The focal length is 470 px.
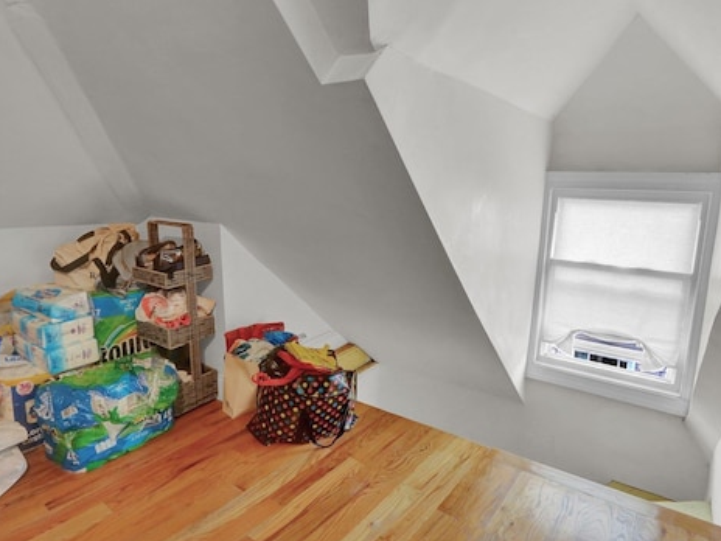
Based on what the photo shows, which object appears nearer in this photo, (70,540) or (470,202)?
(70,540)

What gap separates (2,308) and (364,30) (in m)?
2.22

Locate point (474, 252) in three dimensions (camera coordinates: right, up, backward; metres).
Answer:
(0.52, 0.08, -2.19)

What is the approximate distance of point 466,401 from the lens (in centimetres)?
345

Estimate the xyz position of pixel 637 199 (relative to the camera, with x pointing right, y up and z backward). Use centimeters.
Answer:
(163, 42, -283)

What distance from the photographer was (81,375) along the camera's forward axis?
2101 millimetres

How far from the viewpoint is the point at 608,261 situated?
2.97m

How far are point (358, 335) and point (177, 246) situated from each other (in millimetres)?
1304

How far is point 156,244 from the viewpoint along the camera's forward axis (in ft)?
8.23

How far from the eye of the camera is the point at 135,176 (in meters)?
2.46

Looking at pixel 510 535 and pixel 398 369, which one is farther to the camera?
pixel 398 369

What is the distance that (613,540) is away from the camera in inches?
68.0

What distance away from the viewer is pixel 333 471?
2022mm

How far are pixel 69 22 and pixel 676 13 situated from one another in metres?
2.49

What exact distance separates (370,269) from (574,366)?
5.47 ft

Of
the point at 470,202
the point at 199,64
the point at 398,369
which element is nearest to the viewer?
the point at 199,64

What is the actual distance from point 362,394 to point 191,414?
1.23m

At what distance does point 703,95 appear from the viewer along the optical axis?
253cm

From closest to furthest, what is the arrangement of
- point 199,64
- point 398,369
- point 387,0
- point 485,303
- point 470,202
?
point 387,0 → point 199,64 → point 470,202 → point 485,303 → point 398,369

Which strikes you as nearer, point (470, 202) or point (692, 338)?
point (470, 202)

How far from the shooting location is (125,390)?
2055mm

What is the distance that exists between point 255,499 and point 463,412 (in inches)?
79.6

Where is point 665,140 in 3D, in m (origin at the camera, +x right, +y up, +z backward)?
(1.70, 0.73, -2.67)
